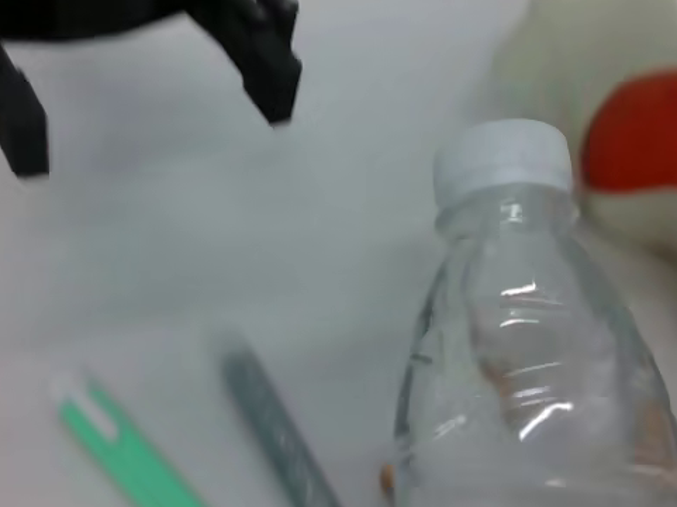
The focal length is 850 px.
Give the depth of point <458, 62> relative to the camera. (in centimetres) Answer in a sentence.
The distance between the lens and point <458, 62> is 47.0 cm.
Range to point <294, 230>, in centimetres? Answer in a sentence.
By my estimate, point <294, 230> is 37.5 cm from the camera.
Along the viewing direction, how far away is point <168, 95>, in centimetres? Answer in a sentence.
The z-distance from the camera to point <168, 95> is 44.2 cm.
